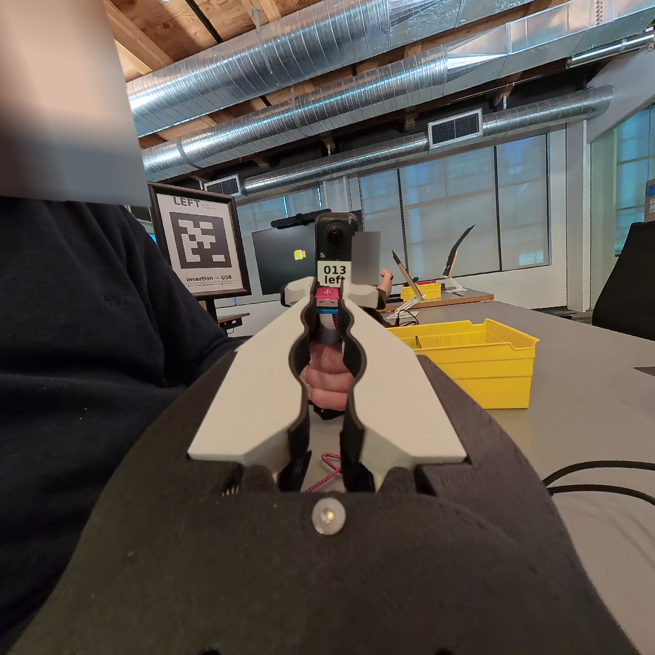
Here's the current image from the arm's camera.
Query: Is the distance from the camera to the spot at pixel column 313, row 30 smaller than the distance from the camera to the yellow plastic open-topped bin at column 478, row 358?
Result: No
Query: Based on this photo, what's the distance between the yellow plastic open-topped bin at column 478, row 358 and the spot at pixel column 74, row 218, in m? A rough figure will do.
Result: 0.54 m
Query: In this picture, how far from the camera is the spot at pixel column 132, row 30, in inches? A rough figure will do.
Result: 98 in
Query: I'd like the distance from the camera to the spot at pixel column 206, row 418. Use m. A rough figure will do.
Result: 0.07 m
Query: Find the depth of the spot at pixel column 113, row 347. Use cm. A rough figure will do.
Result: 31 cm
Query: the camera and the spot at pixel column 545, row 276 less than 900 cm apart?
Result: Yes
